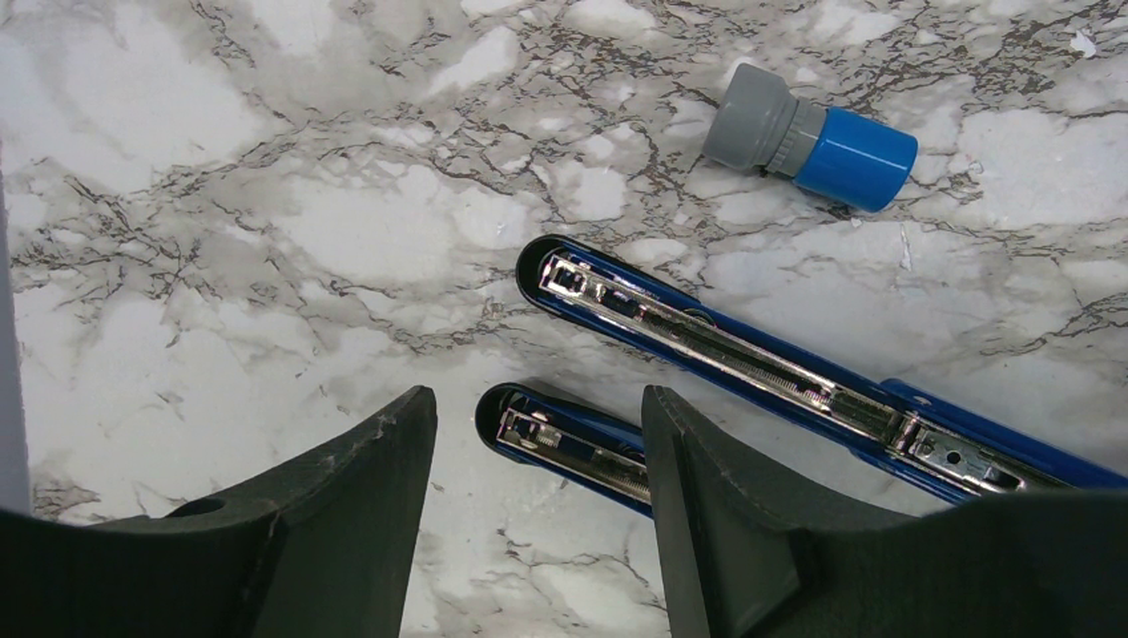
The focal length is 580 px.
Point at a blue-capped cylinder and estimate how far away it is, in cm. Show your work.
Pixel: (847, 158)
Edge pixels: (719, 106), (902, 183)
Apparent span = √((902 − 719)² + (183 − 106)²) = 199 px
True span ≈ 6.4 cm
Depth = focal length × true span / apparent span = 580 × 6.4 / 199 = 18.7 cm
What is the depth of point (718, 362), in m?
0.199
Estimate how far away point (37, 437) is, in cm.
28.3
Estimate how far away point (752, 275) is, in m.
0.218
